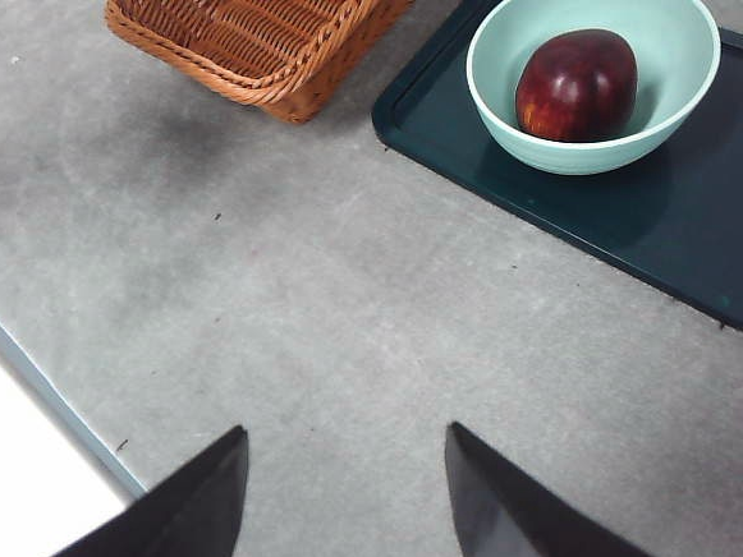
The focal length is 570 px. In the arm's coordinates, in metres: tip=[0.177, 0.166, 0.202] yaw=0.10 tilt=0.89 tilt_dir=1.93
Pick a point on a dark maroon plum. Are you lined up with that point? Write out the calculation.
Dark maroon plum: at (577, 86)
Going straight down, the gripper lands at: (456, 535)
Gap right in the image ≈ 0.087 m
Gap up in the image ≈ 0.206 m
Image right, in the arm's axes = (cos(yaw), sin(yaw)) = (cos(0.10), sin(0.10)) = (0.995, 0.100)
Image up, in the arm's axes = (-sin(yaw), cos(yaw)) = (-0.100, 0.995)
Move = gap right * image right + gap up * image up = 0.087 * (0.995, 0.100) + 0.206 * (-0.100, 0.995) = (0.066, 0.214) m
New position = tip + move = (0.177, 0.166) + (0.066, 0.214) = (0.243, 0.380) m
Length of the move = sqrt(0.066^2 + 0.214^2) = 0.224 m
Lined up (within 0.02 m)? 0.224 >= 0.02, so no
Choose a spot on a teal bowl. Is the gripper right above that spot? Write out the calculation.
Teal bowl: at (487, 58)
Going straight down, the gripper lands at: (456, 535)
Gap right in the image ≈ 0.046 m
Gap up in the image ≈ 0.247 m
Image right, in the arm's axes = (cos(yaw), sin(yaw)) = (cos(0.10), sin(0.10)) = (0.995, 0.100)
Image up, in the arm's axes = (-sin(yaw), cos(yaw)) = (-0.100, 0.995)
Move = gap right * image right + gap up * image up = 0.046 * (0.995, 0.100) + 0.247 * (-0.100, 0.995) = (0.021, 0.250) m
New position = tip + move = (0.177, 0.166) + (0.021, 0.250) = (0.198, 0.416) m
Length of the move = sqrt(0.021^2 + 0.250^2) = 0.251 m
Lined up (within 0.02 m)? 0.251 >= 0.02, so no
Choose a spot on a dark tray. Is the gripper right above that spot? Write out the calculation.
Dark tray: at (539, 206)
Going straight down, the gripper lands at: (456, 535)
Gap right in the image ≈ 0.063 m
Gap up in the image ≈ 0.173 m
Image right, in the arm's axes = (cos(yaw), sin(yaw)) = (cos(0.10), sin(0.10)) = (0.995, 0.100)
Image up, in the arm's axes = (-sin(yaw), cos(yaw)) = (-0.100, 0.995)
Move = gap right * image right + gap up * image up = 0.063 * (0.995, 0.100) + 0.173 * (-0.100, 0.995) = (0.045, 0.178) m
New position = tip + move = (0.177, 0.166) + (0.045, 0.178) = (0.222, 0.344) m
Length of the move = sqrt(0.045^2 + 0.178^2) = 0.184 m
Lined up (within 0.02 m)? 0.184 >= 0.02, so no
